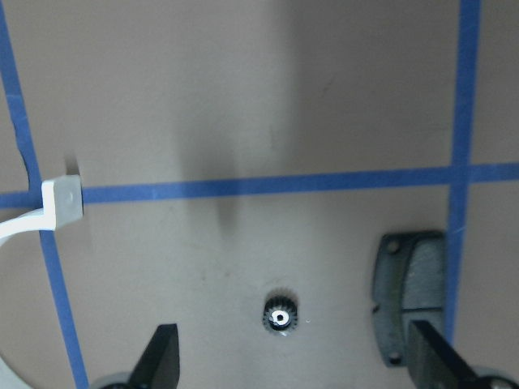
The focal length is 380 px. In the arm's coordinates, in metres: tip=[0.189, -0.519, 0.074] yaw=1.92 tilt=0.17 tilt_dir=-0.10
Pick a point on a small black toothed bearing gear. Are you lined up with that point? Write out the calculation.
Small black toothed bearing gear: at (280, 312)
Spot straight below the gripper: (290, 257)
Error right in the image ≈ -0.006 m
Error up in the image ≈ -0.038 m
Image right, in the arm's axes = (cos(yaw), sin(yaw)) = (cos(1.92), sin(1.92)) = (-0.342, 0.940)
Image up, in the arm's axes = (-sin(yaw), cos(yaw)) = (-0.940, -0.342)
Move = error right * image right + error up * image up = -0.006 * (-0.342, 0.940) + (-0.038) * (-0.940, -0.342) = (0.038, 0.007) m
New position = tip + move = (0.189, -0.519) + (0.038, 0.007) = (0.227, -0.512) m
Length of the move = sqrt(0.038^2 + 0.007^2) = 0.039 m
Lined up (within 0.02 m)? 0.039 >= 0.02, so no
